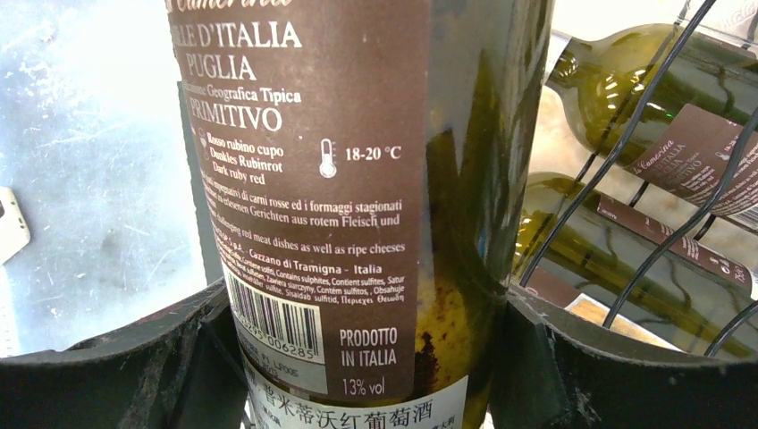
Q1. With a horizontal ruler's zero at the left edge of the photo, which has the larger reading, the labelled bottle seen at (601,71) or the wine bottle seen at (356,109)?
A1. the labelled bottle

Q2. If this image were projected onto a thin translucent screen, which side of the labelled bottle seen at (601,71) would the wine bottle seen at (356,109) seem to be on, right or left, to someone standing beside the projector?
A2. left

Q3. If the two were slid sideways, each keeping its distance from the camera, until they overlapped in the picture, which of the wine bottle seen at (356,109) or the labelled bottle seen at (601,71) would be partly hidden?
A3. the labelled bottle

